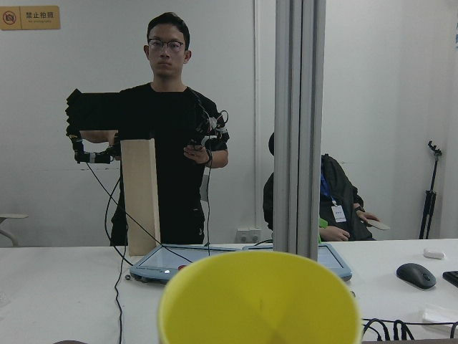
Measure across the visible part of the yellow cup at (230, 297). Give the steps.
Real size ≈ 7.2 cm
Opposite edges: (162, 297), (353, 297)
Apparent size = 353 - 162 = 191 px
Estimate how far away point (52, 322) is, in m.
0.779
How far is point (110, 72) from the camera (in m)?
2.239
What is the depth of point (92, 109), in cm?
106.1
